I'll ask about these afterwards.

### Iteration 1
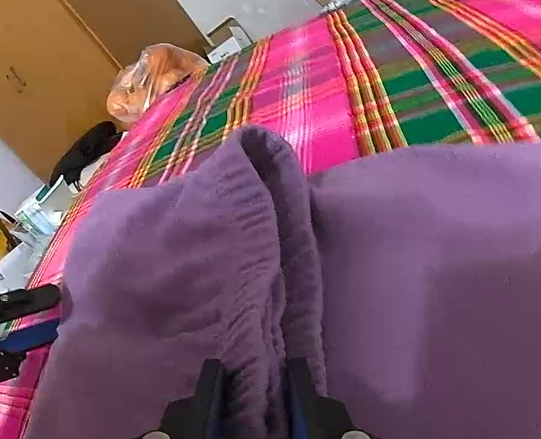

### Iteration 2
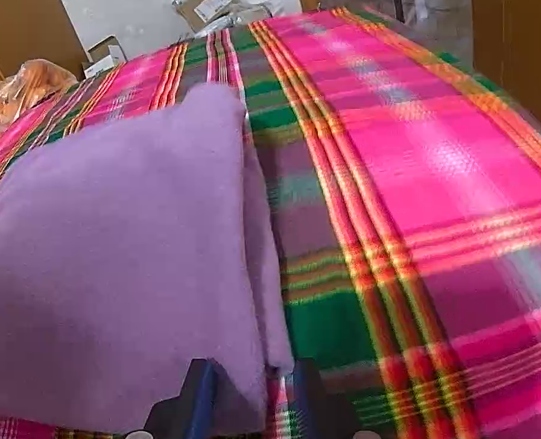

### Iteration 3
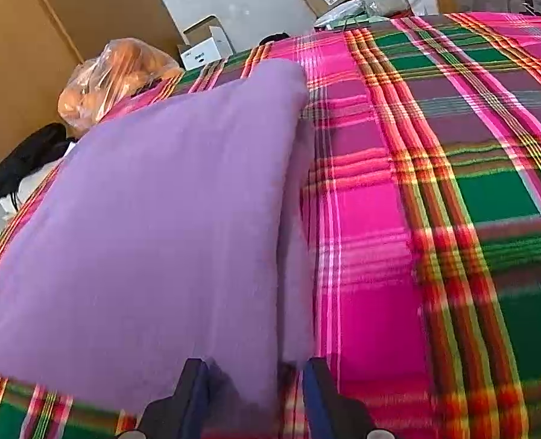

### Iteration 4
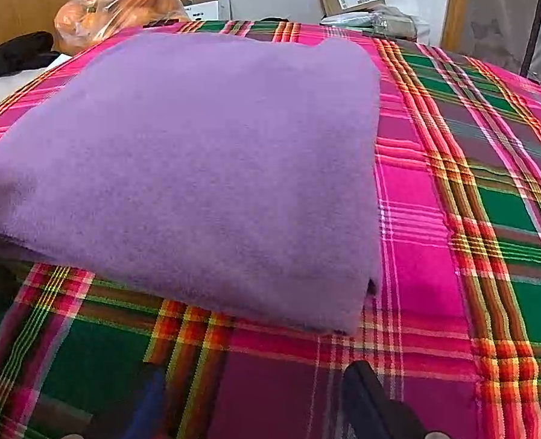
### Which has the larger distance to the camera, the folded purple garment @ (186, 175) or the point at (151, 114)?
The point at (151, 114).

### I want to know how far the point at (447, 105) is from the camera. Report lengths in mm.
292 millimetres.

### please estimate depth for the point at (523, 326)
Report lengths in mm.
130 millimetres.

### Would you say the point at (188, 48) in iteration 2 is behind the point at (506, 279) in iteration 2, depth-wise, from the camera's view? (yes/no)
Yes.

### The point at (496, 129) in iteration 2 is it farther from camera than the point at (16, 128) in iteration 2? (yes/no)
No.

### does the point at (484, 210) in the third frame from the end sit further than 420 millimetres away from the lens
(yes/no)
No.

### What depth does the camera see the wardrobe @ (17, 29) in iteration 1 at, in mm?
921 millimetres.

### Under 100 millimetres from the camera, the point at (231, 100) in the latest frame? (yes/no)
No.

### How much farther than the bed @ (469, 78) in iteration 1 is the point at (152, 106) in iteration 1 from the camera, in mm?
463 millimetres.

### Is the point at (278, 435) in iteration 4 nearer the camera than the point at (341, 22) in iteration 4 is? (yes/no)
Yes.

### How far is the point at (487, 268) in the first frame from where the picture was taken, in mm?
109 millimetres.

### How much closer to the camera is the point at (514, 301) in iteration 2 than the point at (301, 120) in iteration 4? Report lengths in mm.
38 millimetres.

